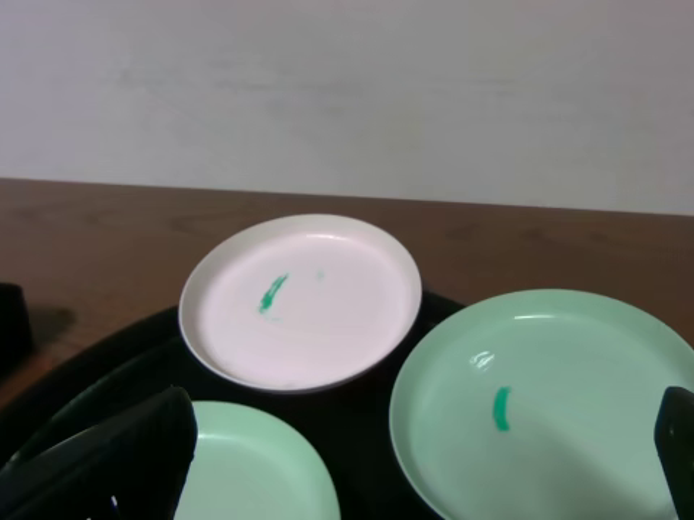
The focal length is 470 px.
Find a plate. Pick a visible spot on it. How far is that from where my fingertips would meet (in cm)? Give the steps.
Where the fingertips would meet: pixel (417, 430), depth: about 9.5 cm
Plate: pixel (298, 309), depth: about 36.7 cm
Forward = object depth - fingertip depth = 36.7 - 9.5 = 27.2 cm
Right of the fingertips: about -9.3 cm
Down from the fingertips: about 0.6 cm
Straight-line distance = sqrt(forward^2 + right^2 + down^2) = sqrt(27.2^2 + (-9.3)^2 + 0.6^2) = 28.8 cm
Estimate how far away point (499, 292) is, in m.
0.431
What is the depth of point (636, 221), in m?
0.564
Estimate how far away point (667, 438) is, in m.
0.092
